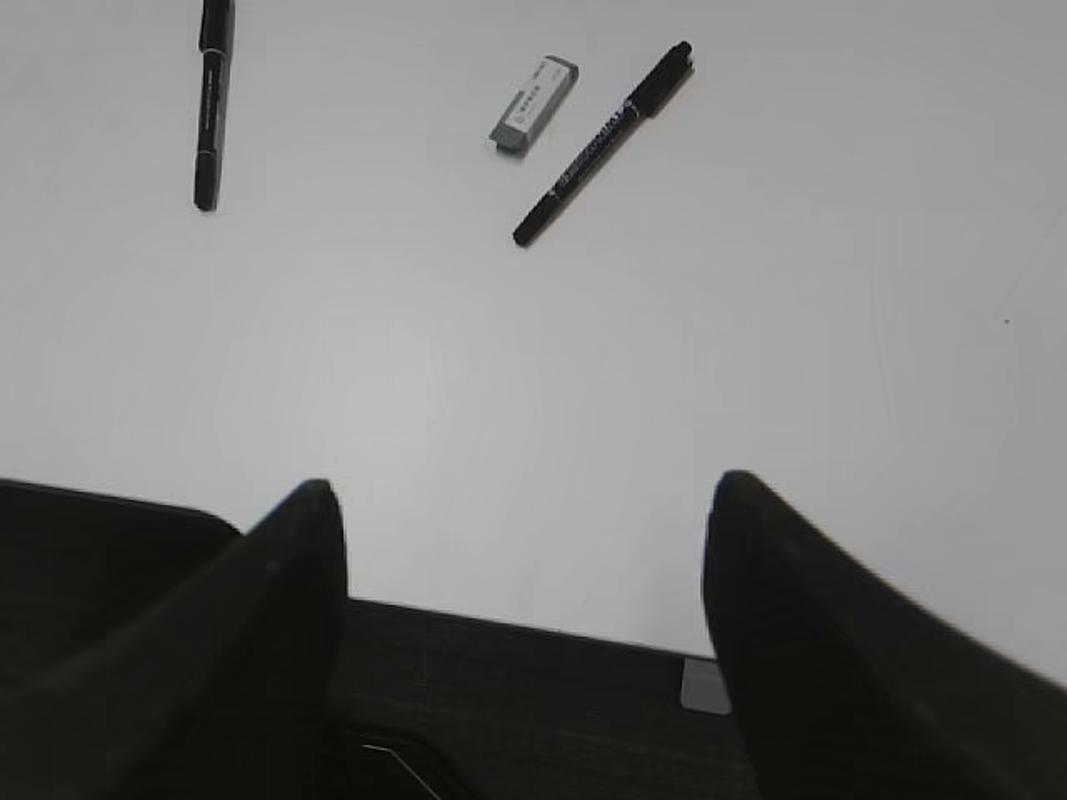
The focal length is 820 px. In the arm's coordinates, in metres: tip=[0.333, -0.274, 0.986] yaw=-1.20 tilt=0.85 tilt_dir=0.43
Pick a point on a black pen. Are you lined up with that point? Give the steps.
Black pen: pixel (654, 90)
Going straight down, the gripper lands at: (569, 709)
Error right in the image ~ 0.055 m
Error up in the image ~ 0.257 m
Image right, in the arm's axes = (cos(yaw), sin(yaw)) = (cos(-1.20), sin(-1.20)) = (0.362, -0.932)
Image up, in the arm's axes = (-sin(yaw), cos(yaw)) = (0.932, 0.362)
Move = error right * image right + error up * image up = 0.055 * (0.362, -0.932) + 0.257 * (0.932, 0.362) = (0.259, 0.042) m
New position = tip + move = (0.333, -0.274) + (0.259, 0.042) = (0.592, -0.232) m
Length of the move = sqrt(0.259**2 + 0.042**2) = 0.262 m
Lined up (within 0.02 m)? 0.262 >= 0.02, so no
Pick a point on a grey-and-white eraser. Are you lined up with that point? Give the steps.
Grey-and-white eraser: pixel (539, 99)
Going straight down, the gripper lands at: (569, 709)
Error right in the image ~ -0.001 m
Error up in the image ~ 0.252 m
Image right, in the arm's axes = (cos(yaw), sin(yaw)) = (cos(-1.20), sin(-1.20)) = (0.362, -0.932)
Image up, in the arm's axes = (-sin(yaw), cos(yaw)) = (0.932, 0.362)
Move = error right * image right + error up * image up = -0.001 * (0.362, -0.932) + 0.252 * (0.932, 0.362) = (0.235, 0.092) m
New position = tip + move = (0.333, -0.274) + (0.235, 0.092) = (0.568, -0.182) m
Length of the move = sqrt(0.235**2 + 0.092**2) = 0.252 m
Lined up (within 0.02 m)? 0.252 >= 0.02, so no
